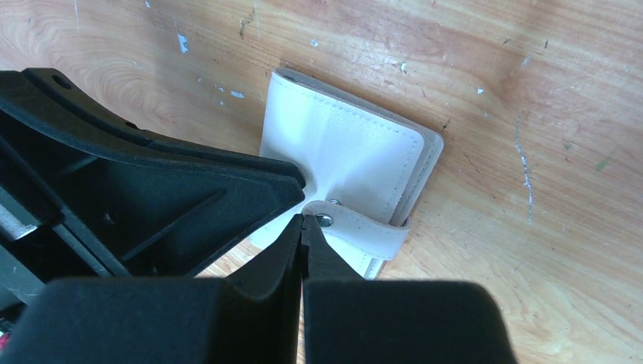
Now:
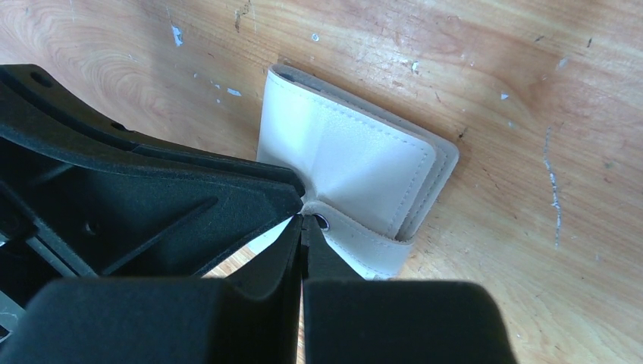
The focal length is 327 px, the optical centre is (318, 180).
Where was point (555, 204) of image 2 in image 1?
[527, 183]
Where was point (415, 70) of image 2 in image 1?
[403, 70]
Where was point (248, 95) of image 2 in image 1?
[250, 96]
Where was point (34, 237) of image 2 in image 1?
[60, 224]
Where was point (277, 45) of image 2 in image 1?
[279, 50]
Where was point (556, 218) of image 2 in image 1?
[528, 196]
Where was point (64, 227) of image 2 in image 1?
[86, 215]
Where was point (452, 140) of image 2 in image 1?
[437, 131]
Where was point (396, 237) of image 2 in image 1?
[390, 222]
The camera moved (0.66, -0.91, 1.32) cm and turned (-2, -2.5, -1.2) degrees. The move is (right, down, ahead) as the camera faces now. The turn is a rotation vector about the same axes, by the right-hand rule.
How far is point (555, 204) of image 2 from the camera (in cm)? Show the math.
Match in image 1: (527, 183)
Lens distortion: small
With the camera's turn undone = (527, 183) rotated by (2, 2.5, 1.2) degrees = (548, 176)
Shift in y = 176 - 204 = -28 px
Pixels from centre = 176 - 180 = -4 px
Depth = (focal length * move down - pixels from centre * move ahead) / shift = (327 * (-0.91) - (-4) * 1.32) / (-28) = (-297.57 - (-5.28)) / (-28) = -292.29 / (-28) = 10.4 cm
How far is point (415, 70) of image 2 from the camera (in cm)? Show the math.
Match in image 1: (403, 70)
Lens distortion: small
With the camera's turn undone = (403, 70) rotated by (2, 2.5, 1.2) degrees = (422, 58)
Shift in y = 58 - 70 = -12 px
Pixels from centre = 58 - 180 = -122 px
Depth = (focal length * move down - pixels from centre * move ahead) / shift = (327 * (-0.91) - (-122) * 1.32) / (-12) = (-297.57 - (-161.04)) / (-12) = -136.53 / (-12) = 11.4 cm
